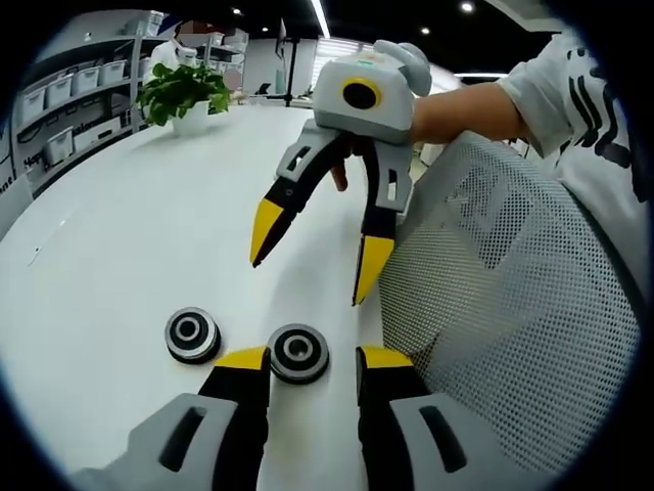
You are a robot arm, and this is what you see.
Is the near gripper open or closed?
It's open.

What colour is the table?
The table is white.

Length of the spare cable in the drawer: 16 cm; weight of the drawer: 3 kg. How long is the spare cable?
16 cm.

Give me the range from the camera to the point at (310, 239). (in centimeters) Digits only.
25.0

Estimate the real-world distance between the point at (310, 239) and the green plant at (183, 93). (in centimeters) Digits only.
69.4

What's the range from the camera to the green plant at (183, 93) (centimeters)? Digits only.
45.6

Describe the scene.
Two round metal and black parts lie on a tabletop next to a mesh basket. A person holds another gripper with yellow tips above the table, and the near gripper's jaws are at the bottom of the view. A potted plant and shelves of bins are in the background.

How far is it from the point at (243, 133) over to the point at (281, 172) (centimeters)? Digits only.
60.8

